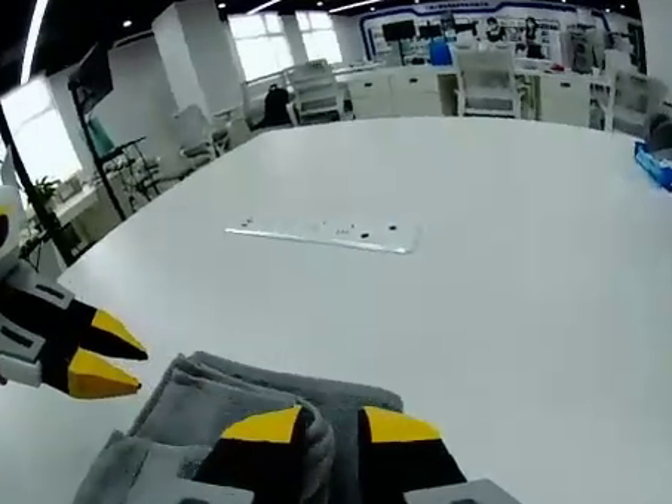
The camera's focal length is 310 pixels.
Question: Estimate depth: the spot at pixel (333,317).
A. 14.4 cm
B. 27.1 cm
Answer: B

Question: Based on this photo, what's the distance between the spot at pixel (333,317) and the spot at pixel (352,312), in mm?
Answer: 18 mm

